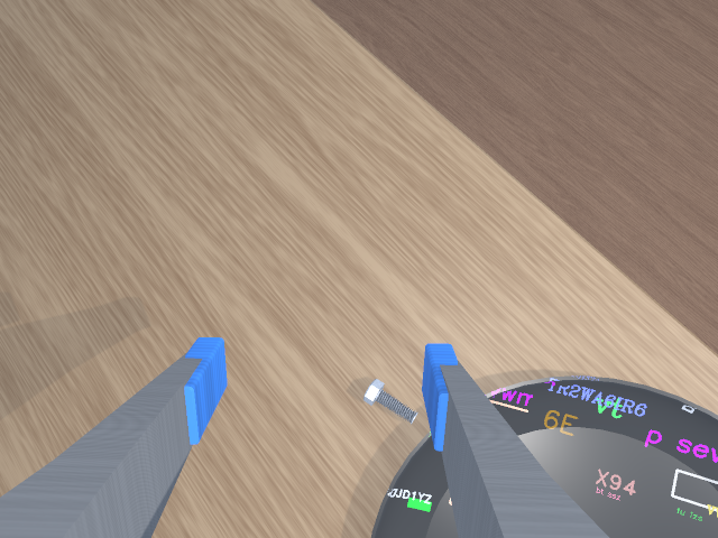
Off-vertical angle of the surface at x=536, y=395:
57 deg
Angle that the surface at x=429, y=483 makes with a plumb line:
67 deg
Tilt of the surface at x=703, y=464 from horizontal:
21 deg
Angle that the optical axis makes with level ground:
74 deg
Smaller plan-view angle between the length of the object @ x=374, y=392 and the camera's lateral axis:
31 deg
